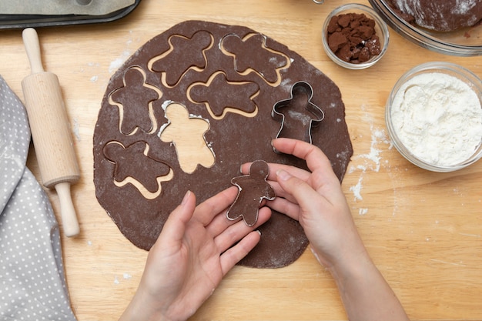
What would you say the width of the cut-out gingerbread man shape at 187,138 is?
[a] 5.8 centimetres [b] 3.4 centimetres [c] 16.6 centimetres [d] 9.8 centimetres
[a]
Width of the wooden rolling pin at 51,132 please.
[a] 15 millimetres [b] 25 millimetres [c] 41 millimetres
[c]
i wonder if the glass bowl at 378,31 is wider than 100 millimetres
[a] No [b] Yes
[a]
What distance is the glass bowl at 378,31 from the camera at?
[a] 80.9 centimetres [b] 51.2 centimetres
[a]
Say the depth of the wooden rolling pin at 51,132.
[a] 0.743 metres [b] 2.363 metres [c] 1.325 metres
[a]
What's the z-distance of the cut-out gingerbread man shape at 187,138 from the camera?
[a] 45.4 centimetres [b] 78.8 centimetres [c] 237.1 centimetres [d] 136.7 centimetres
[b]
